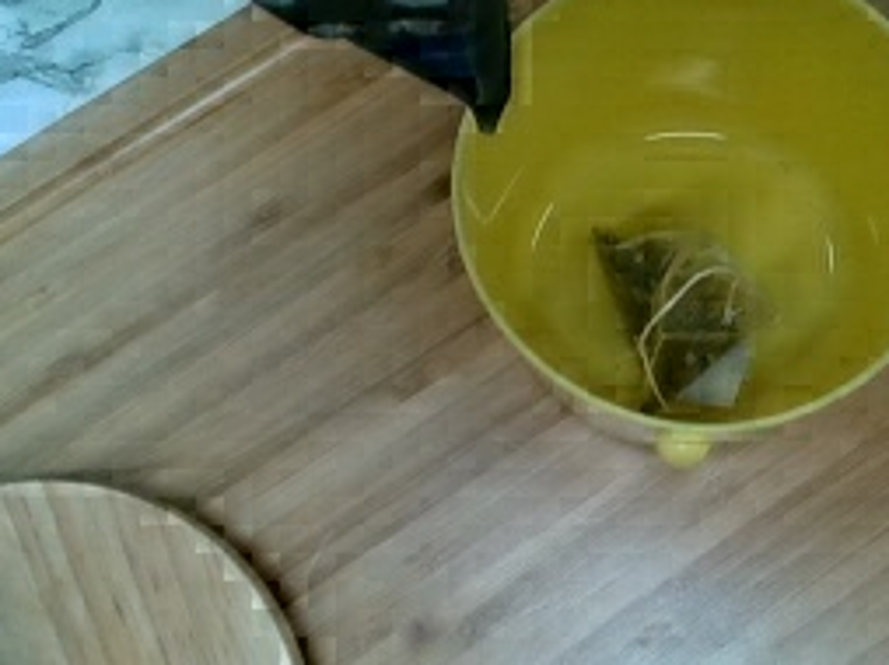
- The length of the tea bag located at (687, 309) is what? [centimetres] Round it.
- Roughly 5 cm
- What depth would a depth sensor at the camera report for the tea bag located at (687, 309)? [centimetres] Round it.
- Roughly 29 cm
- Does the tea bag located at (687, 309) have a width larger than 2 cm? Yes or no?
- Yes
